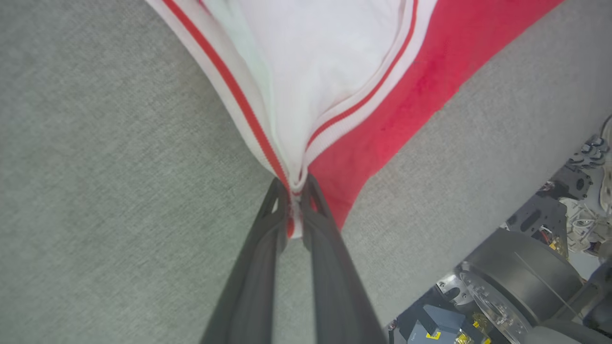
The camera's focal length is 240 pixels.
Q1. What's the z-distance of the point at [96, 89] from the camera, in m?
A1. It's 0.105 meters away.

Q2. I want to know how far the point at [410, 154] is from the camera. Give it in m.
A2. About 0.142 meters from the camera.

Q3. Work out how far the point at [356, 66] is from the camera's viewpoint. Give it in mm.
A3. I'd say 115 millimeters.

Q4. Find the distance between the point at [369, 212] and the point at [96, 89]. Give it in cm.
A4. About 15.8 centimeters, straight-line.

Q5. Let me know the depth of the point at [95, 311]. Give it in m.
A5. Its depth is about 0.123 meters.

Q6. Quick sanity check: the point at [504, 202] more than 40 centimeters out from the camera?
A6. No.

